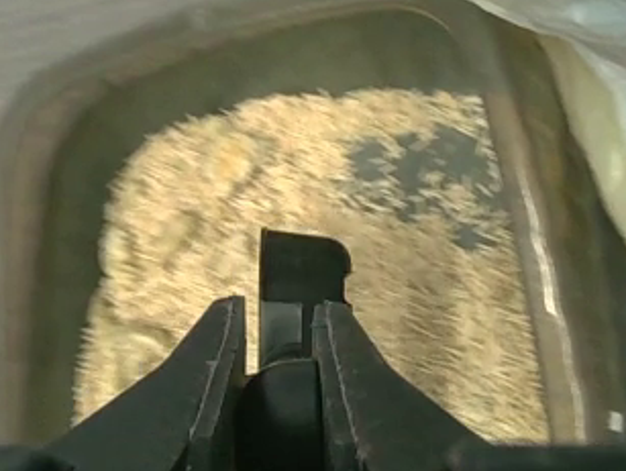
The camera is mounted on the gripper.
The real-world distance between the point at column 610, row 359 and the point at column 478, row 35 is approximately 4.2 inches.
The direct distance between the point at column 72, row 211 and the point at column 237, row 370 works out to 11.6 inches.
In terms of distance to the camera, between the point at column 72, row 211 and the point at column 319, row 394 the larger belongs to the point at column 72, row 211.
